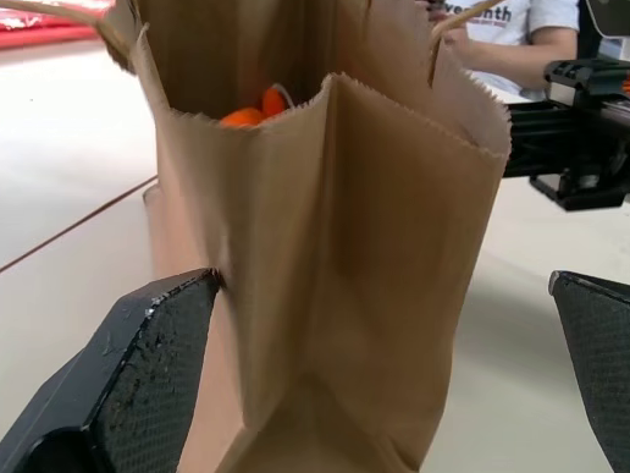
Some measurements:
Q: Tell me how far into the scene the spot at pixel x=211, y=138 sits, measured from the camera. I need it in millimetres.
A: 79 millimetres.
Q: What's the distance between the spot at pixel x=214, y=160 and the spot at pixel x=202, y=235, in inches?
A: My estimate is 0.8 inches.
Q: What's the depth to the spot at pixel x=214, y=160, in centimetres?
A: It's about 8.2 centimetres away.
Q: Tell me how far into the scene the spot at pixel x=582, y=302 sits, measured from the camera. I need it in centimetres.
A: That's 8.7 centimetres.
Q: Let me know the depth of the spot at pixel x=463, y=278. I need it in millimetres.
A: Roughly 115 millimetres.
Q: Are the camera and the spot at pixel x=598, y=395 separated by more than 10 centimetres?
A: No.
